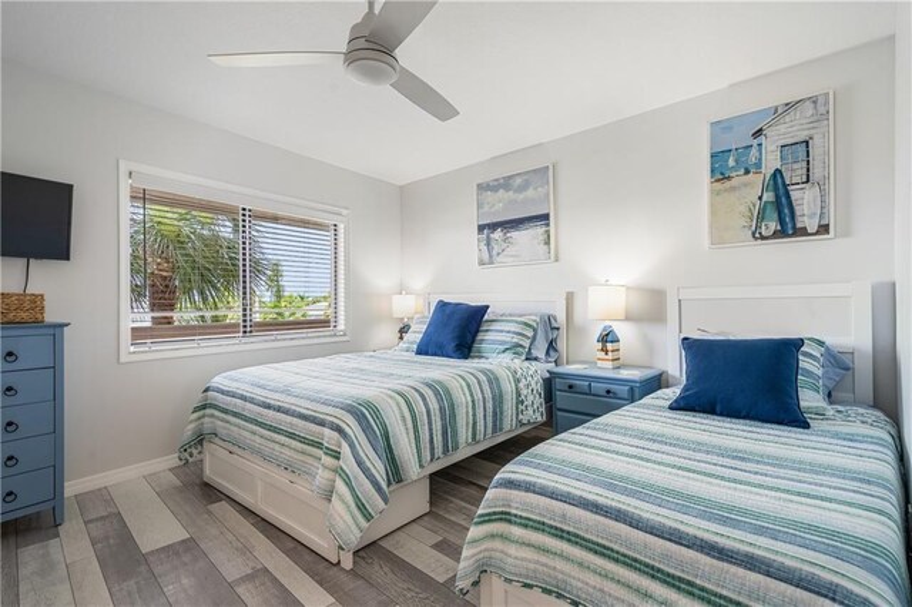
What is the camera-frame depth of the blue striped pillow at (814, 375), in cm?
204.9
